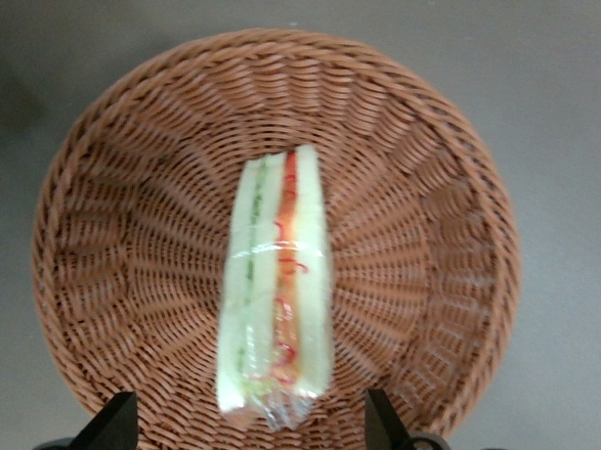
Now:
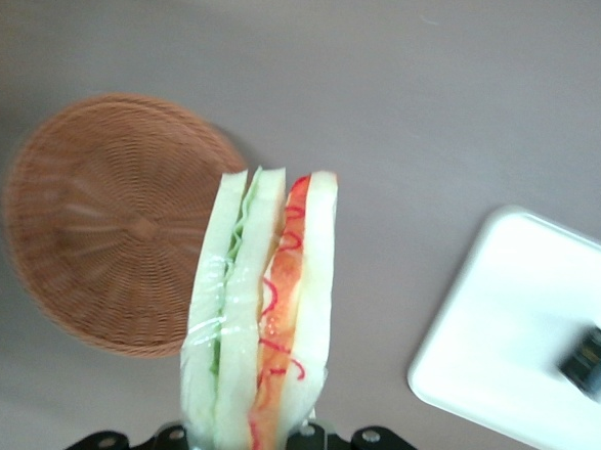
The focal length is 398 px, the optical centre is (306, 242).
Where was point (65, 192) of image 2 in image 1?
[166, 159]
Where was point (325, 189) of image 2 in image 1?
moved
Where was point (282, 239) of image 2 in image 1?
moved
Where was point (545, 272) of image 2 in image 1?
out of view
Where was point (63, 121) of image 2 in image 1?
[245, 47]
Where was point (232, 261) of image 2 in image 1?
moved
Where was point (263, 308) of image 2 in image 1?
moved
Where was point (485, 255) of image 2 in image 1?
out of view
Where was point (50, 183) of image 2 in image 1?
[155, 137]
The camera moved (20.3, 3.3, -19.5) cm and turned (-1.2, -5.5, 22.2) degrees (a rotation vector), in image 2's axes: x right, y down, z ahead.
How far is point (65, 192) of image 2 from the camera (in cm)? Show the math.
Match in image 1: (166, 159)
Lens distortion: small
With the camera's turn undone = (166, 159) rotated by (1.2, 5.5, -22.2) degrees = (185, 204)
Shift in x = 185 - 65 = 120 px
Pixels from centre = 185 - 306 = -121 px
Depth = (focal length × move right - pixels from centre × move ahead) / shift = (398 × 20.3 - (-121) × (-19.5)) / 120 = (8079.4 - 2359.5) / 120 = 5719.9 / 120 = 47.7 cm
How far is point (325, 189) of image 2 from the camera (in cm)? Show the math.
Match in image 1: it moved, so can't triangulate
Depth by eye ≈ 14.3 cm
